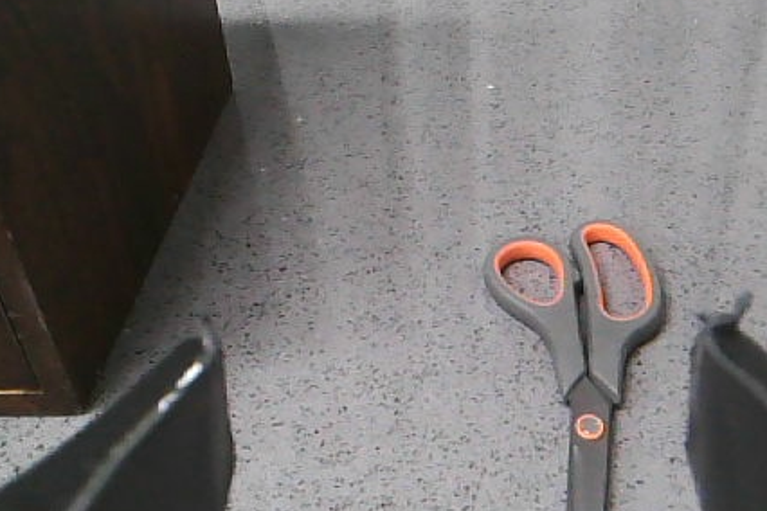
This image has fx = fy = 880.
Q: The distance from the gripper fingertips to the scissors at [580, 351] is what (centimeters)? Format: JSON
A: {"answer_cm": 24.7}
